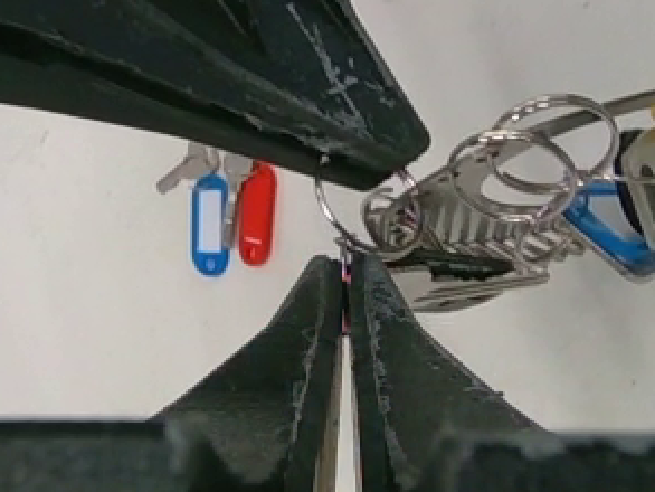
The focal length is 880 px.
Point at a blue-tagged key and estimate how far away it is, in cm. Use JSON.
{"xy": [209, 193], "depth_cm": 42.5}
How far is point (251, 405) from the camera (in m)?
0.084
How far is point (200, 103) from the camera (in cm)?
14.3
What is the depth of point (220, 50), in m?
0.140
